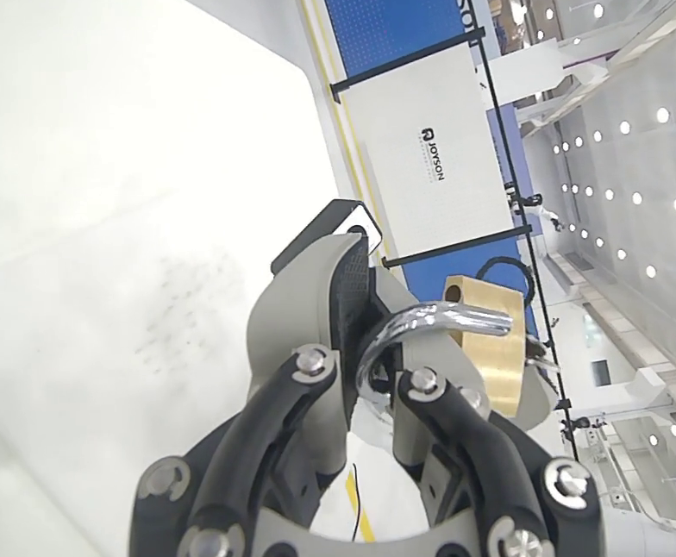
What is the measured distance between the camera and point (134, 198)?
31.0 cm

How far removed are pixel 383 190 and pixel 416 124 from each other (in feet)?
1.841

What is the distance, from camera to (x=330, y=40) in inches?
120.64

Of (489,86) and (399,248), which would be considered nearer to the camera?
(489,86)

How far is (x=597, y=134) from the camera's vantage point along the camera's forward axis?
588.5cm

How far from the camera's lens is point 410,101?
118.70 inches

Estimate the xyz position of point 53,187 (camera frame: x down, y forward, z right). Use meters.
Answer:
(-0.054, 0.255, -0.170)

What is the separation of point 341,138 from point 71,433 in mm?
3114

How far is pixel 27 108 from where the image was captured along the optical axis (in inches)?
9.76

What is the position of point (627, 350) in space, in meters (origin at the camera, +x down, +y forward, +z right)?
(1.040, 5.511, 4.159)

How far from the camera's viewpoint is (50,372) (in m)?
0.232

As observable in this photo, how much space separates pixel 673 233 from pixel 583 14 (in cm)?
322.3

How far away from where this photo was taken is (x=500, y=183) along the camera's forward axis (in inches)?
116.98

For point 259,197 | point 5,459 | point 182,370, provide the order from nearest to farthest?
point 5,459
point 182,370
point 259,197

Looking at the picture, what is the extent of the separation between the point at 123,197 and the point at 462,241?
3.097m

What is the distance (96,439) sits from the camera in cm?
24.8

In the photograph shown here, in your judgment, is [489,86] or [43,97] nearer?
[43,97]

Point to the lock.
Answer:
[488,348]
